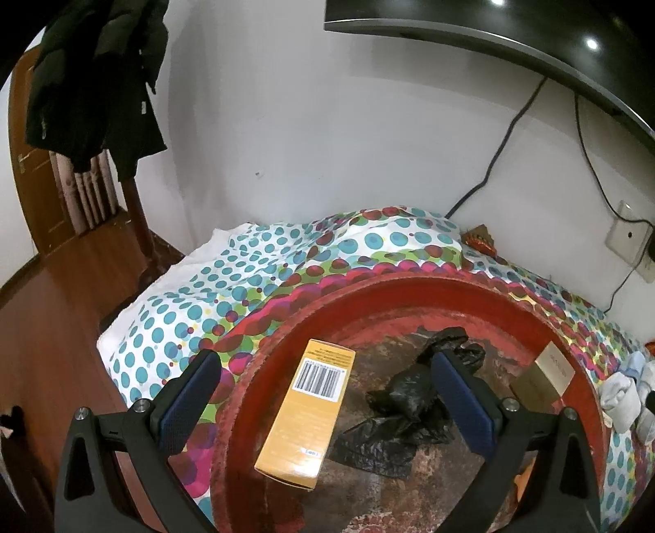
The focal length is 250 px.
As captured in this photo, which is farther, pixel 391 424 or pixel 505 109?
pixel 505 109

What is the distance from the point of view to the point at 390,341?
21.6 cm

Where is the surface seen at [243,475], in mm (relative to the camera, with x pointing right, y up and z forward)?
(-49, -117, 110)

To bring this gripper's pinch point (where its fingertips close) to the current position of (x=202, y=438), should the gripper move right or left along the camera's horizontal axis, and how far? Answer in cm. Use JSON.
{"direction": "left", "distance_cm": 8.7}

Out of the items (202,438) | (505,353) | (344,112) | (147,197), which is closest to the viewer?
(202,438)

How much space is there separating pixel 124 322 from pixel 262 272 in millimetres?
293

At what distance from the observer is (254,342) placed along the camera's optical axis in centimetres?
20.5

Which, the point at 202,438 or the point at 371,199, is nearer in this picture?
the point at 202,438

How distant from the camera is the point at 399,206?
374mm

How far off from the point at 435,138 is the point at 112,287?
163.6 cm

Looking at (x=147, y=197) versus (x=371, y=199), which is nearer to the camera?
(x=371, y=199)

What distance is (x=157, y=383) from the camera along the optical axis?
0.281 m

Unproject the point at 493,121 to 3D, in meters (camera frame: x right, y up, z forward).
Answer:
(0.245, 0.230, 0.254)

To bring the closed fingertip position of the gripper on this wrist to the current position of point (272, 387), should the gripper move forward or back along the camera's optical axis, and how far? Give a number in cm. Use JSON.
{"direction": "forward", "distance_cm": 3.0}

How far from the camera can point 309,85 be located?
37.7 centimetres

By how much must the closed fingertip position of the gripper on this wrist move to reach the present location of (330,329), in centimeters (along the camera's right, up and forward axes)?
(0.3, -0.8, 8.0)

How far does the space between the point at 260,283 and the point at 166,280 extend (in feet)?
0.811

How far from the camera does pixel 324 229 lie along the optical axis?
454mm

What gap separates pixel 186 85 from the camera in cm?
52.8

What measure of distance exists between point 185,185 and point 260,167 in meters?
0.456

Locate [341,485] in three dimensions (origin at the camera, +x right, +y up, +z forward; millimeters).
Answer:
(10, -133, 122)

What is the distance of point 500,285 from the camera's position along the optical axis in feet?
0.959

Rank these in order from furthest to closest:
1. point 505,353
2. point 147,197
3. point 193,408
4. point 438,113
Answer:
point 147,197 > point 438,113 > point 505,353 > point 193,408

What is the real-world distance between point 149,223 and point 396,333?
163.3 centimetres

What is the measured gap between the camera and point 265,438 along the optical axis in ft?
0.468

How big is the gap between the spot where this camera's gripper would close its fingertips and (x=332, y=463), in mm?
87

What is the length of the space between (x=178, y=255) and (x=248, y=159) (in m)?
0.830
